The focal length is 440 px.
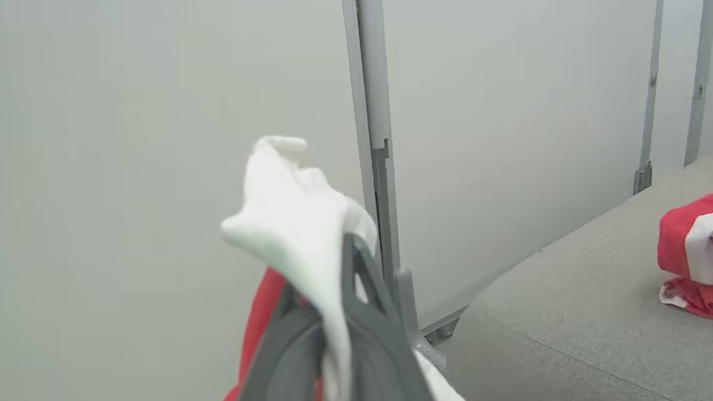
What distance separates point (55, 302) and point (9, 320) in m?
0.048

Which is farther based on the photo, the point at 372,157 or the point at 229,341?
the point at 372,157

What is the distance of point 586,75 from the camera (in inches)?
44.05

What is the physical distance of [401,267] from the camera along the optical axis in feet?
2.770

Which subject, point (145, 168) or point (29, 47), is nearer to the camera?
point (29, 47)

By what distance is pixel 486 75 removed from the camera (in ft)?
2.904

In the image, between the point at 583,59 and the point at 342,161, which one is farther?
the point at 583,59

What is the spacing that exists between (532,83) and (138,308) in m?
0.901

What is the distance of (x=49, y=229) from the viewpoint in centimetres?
47.0

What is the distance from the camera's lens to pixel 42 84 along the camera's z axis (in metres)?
0.446

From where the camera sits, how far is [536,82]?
0.990m

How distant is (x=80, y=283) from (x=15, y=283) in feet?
0.214

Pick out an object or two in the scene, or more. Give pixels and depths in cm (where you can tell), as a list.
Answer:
- white cloth (296,213)
- seat (619,374): 39.7 cm

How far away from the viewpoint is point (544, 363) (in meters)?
0.447

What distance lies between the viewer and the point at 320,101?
2.184ft

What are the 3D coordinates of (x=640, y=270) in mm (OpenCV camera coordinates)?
(338, 84, 512)

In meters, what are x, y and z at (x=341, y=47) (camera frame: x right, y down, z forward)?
(-0.023, -0.236, 0.672)

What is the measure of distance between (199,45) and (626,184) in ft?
4.522
